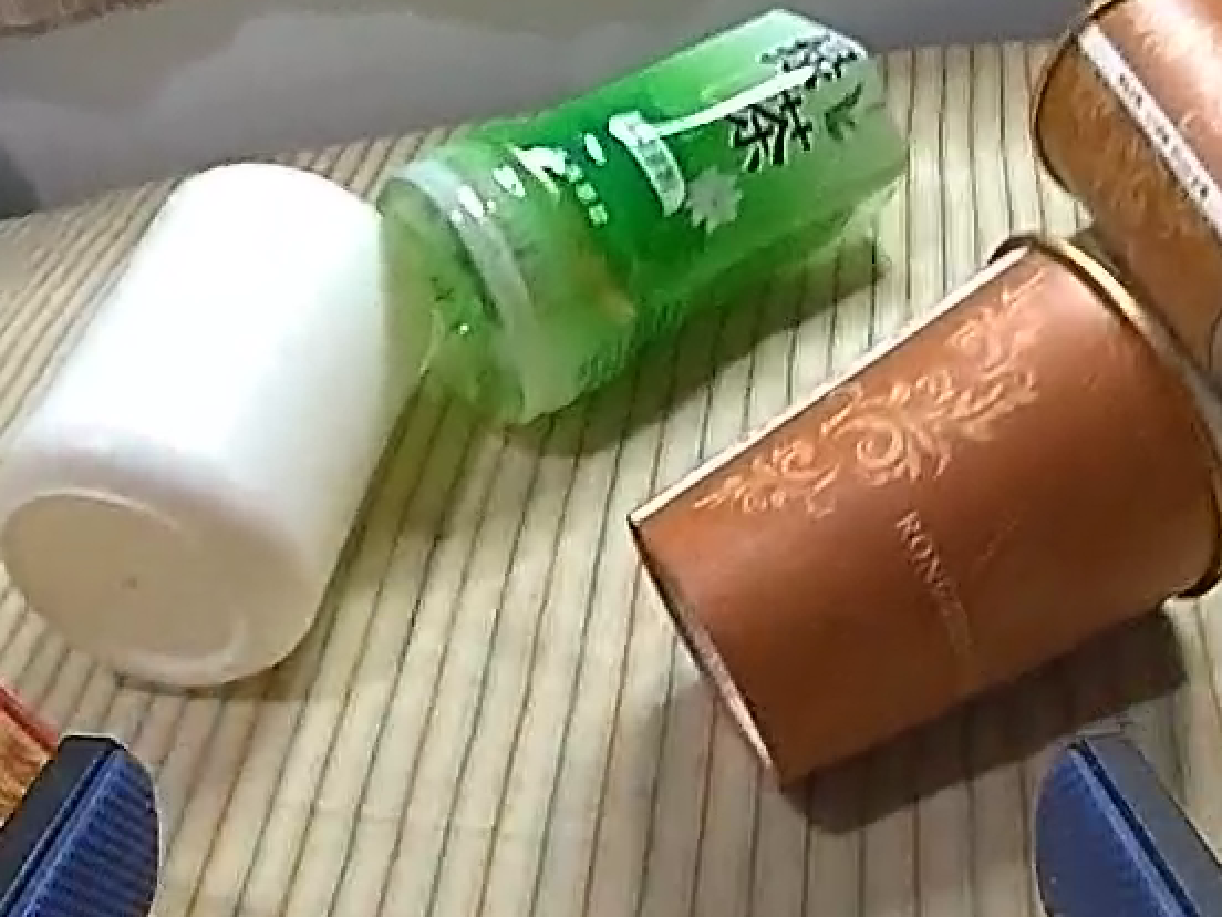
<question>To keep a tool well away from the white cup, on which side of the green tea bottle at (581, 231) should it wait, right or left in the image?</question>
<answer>Right.</answer>
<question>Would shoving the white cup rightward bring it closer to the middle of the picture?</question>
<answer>Yes.</answer>
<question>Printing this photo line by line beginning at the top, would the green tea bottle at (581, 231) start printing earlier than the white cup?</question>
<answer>Yes.</answer>
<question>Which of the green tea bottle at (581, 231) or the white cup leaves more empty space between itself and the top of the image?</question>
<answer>The white cup.</answer>
